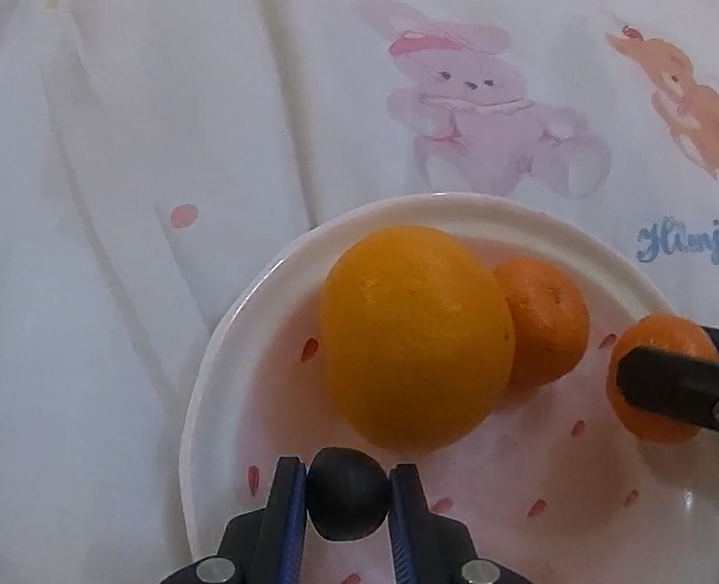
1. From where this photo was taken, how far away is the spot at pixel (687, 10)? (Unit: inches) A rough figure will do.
I'd estimate 13 inches.
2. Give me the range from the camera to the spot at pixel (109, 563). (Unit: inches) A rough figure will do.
4 inches, roughly.
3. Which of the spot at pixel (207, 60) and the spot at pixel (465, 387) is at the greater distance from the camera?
I think the spot at pixel (207, 60).
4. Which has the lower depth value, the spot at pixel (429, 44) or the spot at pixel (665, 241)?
The spot at pixel (665, 241), I think.
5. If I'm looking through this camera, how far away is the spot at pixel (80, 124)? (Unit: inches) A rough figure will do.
Close to 7 inches.
